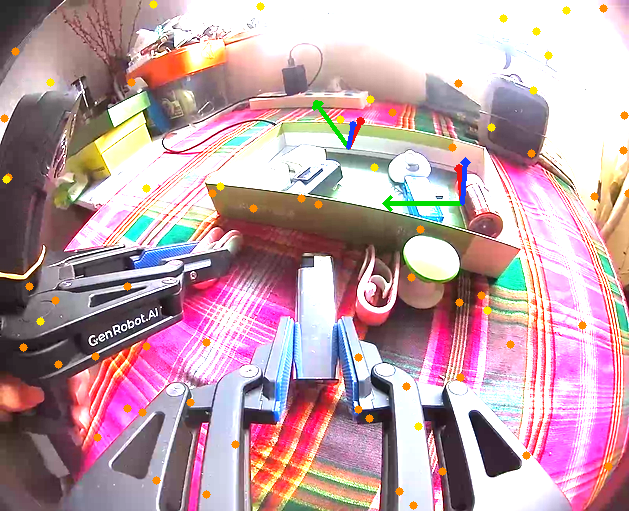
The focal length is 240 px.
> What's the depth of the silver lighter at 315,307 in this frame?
Around 12.6 cm.
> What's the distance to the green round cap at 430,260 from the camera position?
Around 11.9 cm.
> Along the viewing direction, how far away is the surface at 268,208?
Around 17.4 cm.
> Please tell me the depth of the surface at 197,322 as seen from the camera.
Around 14.1 cm.
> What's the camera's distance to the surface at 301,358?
Around 10.9 cm.
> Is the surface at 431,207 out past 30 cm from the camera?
No.
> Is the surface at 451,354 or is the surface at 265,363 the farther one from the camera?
The surface at 451,354.
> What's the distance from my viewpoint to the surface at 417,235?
Around 14.0 cm.
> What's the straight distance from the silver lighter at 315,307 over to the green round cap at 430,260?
Around 6.7 cm.
